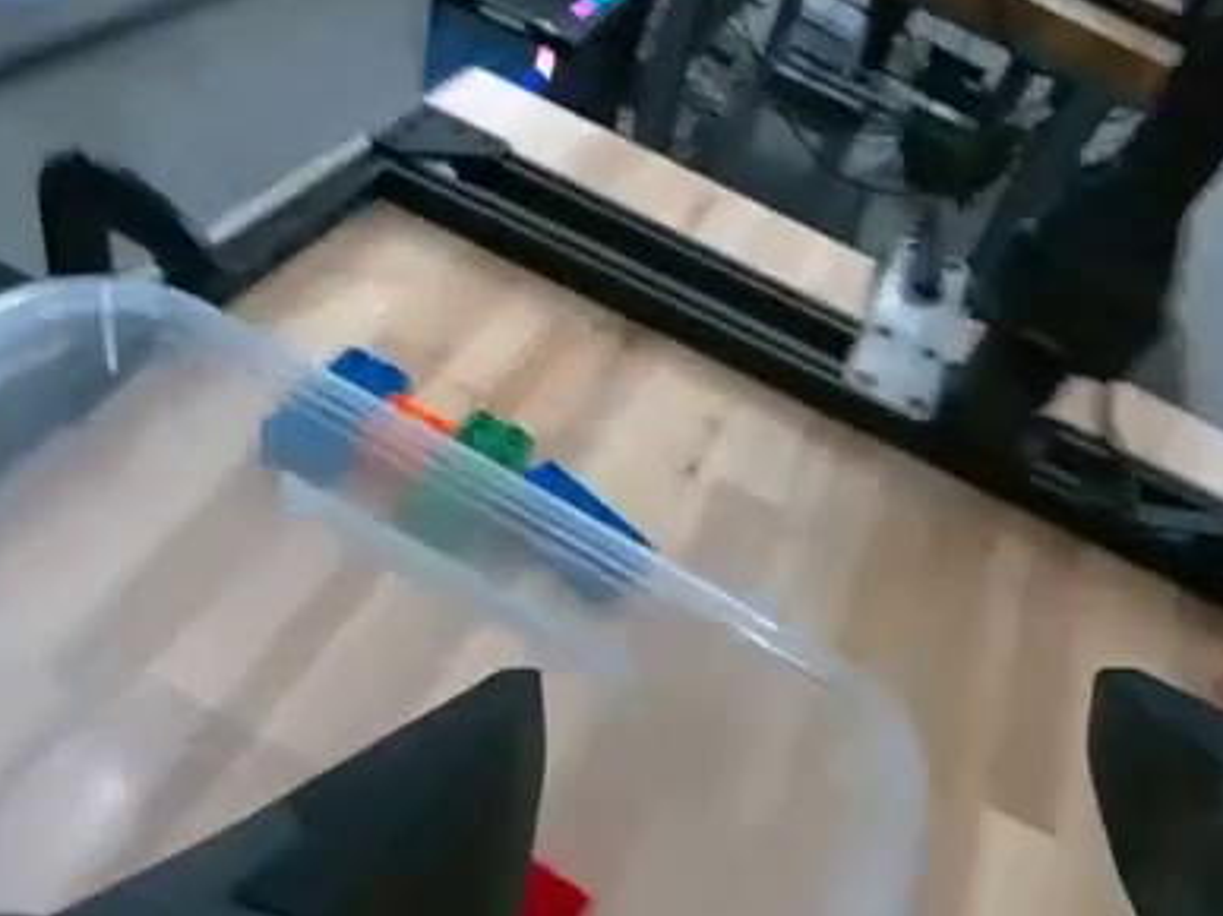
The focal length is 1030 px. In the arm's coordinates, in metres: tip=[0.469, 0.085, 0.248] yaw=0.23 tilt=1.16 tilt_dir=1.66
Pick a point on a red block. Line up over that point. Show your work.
Red block: at (554, 898)
Spot straight below the gripper: below the image
Gap right in the image ≈ 0.001 m
Gap up in the image ≈ 0.084 m
Image right, in the arm's axes = (cos(yaw), sin(yaw)) = (cos(0.23), sin(0.23)) = (0.974, 0.228)
Image up, in the arm's axes = (-sin(yaw), cos(yaw)) = (-0.228, 0.974)
Move = gap right × image right + gap up × image up = 0.001 × (0.974, 0.228) + 0.084 × (-0.228, 0.974) = (-0.018, 0.082) m
Goal = tip + move = (0.469, 0.085) + (-0.018, 0.082) = (0.451, 0.167) m
Length of the move = √((-0.018)² + 0.082²) = 0.084 m
Lined up before moving (within 0.02 m)? 0.084 ≥ 0.02, so no
